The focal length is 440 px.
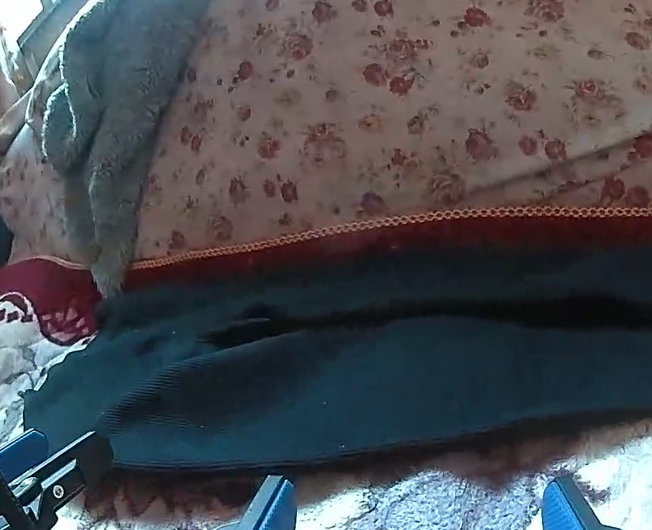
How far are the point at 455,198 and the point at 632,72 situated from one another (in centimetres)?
21.5

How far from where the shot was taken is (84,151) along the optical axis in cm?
59.0

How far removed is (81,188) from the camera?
0.61 metres

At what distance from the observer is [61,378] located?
0.38m

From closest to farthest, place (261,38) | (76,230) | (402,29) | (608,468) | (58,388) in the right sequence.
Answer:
(608,468) < (58,388) < (402,29) < (261,38) < (76,230)

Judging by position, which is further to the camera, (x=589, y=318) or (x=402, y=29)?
(x=402, y=29)

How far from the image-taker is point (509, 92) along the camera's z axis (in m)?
0.36

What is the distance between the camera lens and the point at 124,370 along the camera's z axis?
1.135ft

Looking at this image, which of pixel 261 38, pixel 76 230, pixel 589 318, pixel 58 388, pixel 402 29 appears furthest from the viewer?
pixel 76 230

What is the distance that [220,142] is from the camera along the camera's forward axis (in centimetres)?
50.6

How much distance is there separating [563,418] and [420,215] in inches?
10.62

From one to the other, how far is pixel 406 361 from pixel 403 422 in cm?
4.5

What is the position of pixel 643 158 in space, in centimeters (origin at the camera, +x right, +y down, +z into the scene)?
(26.5, -11.2, 30.6)

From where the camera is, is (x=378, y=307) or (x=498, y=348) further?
(x=378, y=307)

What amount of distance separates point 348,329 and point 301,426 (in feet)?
0.27

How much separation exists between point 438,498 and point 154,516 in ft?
0.54

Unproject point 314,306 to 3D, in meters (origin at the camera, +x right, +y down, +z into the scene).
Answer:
(-0.008, 0.029, 0.306)

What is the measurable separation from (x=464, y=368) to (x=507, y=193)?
0.723 ft

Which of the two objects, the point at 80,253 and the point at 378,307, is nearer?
the point at 378,307

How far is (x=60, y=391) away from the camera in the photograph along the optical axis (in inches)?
14.20

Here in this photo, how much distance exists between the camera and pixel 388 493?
165 millimetres

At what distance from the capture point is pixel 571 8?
338 millimetres

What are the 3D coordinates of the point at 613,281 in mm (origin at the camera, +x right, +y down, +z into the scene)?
(163, 2, 215)
